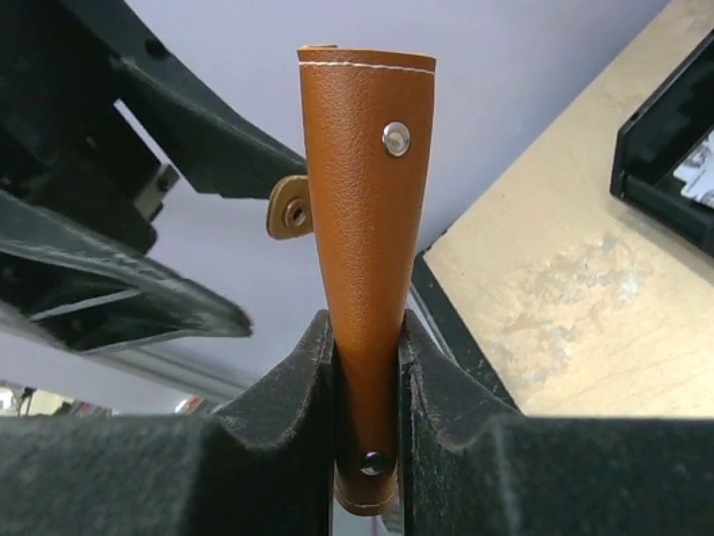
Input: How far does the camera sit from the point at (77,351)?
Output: 19.5 centimeters
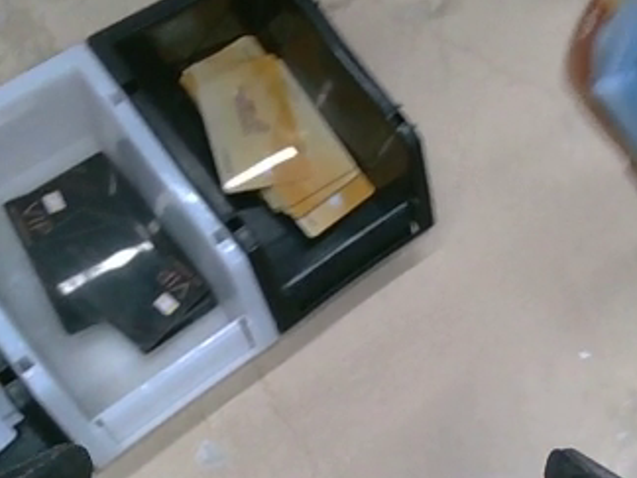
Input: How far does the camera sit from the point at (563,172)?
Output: 53.5 centimeters
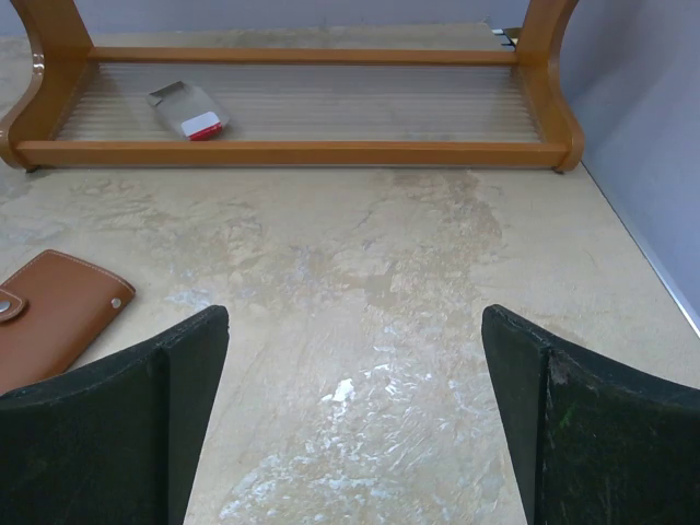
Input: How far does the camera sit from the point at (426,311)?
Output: 29.5 centimeters
